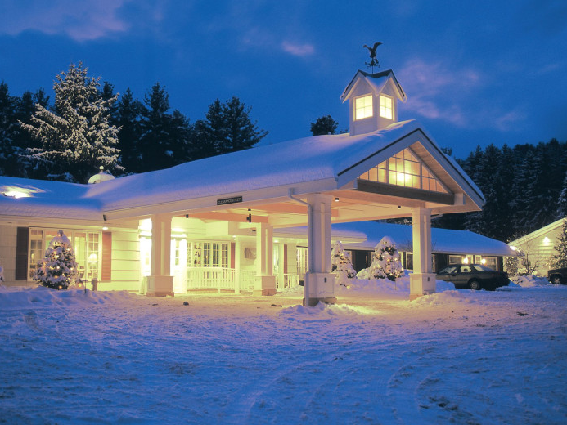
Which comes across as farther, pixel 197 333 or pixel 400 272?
pixel 400 272

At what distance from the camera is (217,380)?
24.9ft

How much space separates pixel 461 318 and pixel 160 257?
439 inches

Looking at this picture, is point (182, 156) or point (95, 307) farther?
point (182, 156)

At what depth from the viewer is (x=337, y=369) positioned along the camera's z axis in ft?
27.5

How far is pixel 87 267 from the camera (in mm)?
22362

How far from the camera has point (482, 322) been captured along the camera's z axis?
13.2m

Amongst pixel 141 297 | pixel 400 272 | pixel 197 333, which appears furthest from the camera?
pixel 400 272

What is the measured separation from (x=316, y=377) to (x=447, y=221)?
62323 mm

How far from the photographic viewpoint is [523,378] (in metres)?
7.51

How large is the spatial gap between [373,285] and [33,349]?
1980 cm

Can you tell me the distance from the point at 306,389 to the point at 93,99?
46.7 meters

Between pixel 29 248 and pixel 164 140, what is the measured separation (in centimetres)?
3201

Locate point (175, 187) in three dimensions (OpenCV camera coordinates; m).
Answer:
(-3.75, -0.87, 19.58)

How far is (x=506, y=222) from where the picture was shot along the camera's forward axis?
66.2 m

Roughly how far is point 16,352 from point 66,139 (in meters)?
39.4

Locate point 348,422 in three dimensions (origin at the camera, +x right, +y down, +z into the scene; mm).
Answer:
(660, 2143, 5794)

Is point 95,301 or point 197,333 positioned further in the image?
point 95,301

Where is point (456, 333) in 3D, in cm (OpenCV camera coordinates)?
(355, 249, 1166)

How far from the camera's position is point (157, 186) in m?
20.7

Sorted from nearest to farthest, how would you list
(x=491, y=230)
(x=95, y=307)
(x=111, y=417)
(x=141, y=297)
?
1. (x=111, y=417)
2. (x=95, y=307)
3. (x=141, y=297)
4. (x=491, y=230)

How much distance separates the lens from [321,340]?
11250 mm

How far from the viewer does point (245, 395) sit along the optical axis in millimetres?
6774
